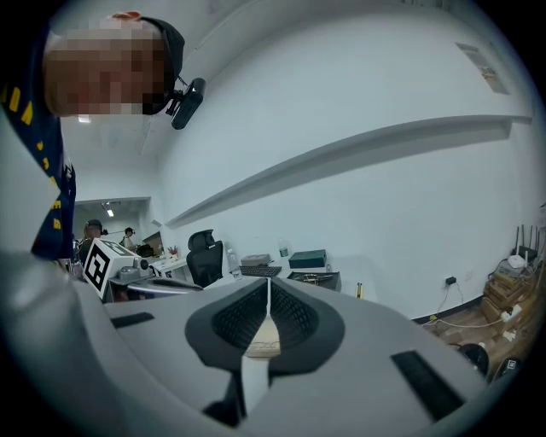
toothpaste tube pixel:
Toothpaste tube not visible.
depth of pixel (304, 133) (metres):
0.7
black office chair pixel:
(205, 255)
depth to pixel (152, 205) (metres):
2.1
